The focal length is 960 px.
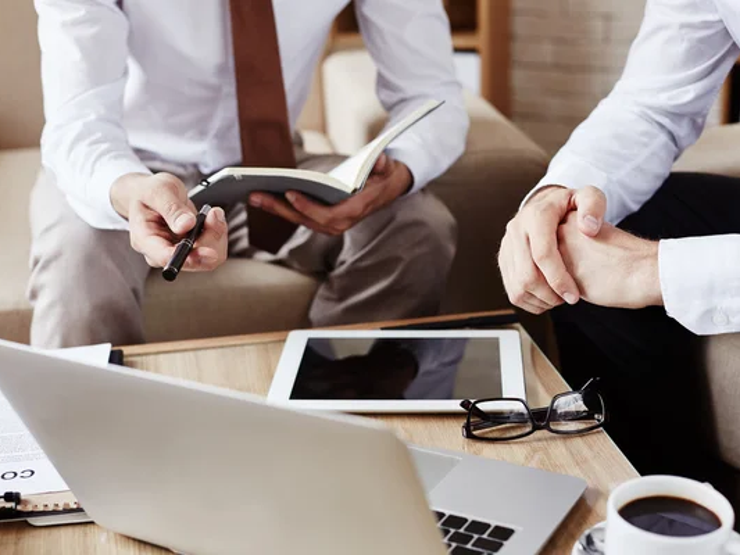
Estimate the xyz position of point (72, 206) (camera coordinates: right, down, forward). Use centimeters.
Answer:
(-43, -10, 138)

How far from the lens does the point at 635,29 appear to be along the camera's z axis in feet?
8.49

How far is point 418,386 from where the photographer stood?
3.32ft

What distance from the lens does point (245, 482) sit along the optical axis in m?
0.64

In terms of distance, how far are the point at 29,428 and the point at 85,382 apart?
5.1 inches

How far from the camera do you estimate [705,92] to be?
1.27 m

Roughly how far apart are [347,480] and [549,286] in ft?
1.57

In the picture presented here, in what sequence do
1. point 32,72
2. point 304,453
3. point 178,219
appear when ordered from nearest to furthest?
1. point 304,453
2. point 178,219
3. point 32,72

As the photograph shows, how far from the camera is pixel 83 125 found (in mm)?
1364

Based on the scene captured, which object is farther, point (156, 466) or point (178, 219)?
point (178, 219)

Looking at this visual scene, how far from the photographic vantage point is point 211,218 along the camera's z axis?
3.59ft

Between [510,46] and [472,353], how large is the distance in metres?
1.90

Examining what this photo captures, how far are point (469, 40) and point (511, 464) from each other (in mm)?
2116

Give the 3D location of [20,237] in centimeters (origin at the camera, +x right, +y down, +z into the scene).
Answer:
(-59, -7, 162)

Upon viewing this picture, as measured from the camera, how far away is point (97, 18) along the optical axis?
139 centimetres

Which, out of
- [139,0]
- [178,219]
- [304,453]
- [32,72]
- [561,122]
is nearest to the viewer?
[304,453]

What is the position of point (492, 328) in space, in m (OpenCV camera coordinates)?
(0.15, 0.06, 1.16)

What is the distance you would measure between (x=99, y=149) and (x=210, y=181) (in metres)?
0.27

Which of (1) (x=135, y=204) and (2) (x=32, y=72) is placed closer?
(1) (x=135, y=204)

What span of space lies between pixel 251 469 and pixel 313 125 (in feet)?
5.28

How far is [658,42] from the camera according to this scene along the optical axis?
4.13 feet

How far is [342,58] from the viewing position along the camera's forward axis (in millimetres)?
2130

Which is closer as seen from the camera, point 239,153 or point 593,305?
point 593,305
